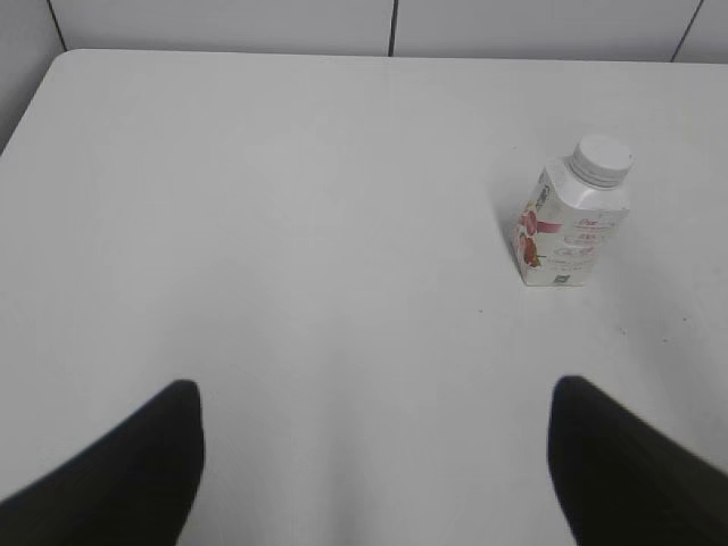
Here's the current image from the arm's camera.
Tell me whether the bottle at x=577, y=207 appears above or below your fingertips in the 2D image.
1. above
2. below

1.

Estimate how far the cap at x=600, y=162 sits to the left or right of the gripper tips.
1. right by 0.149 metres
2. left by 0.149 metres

1.

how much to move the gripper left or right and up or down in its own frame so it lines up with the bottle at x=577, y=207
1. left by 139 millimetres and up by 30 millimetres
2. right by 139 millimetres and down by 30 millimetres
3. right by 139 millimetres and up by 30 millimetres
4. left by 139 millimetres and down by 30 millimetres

2.

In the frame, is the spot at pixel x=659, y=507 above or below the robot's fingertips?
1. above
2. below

2.

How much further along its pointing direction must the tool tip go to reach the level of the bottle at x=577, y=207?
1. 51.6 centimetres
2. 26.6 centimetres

2.

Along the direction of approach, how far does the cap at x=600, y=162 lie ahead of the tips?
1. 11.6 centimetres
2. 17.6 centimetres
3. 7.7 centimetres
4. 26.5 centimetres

4.

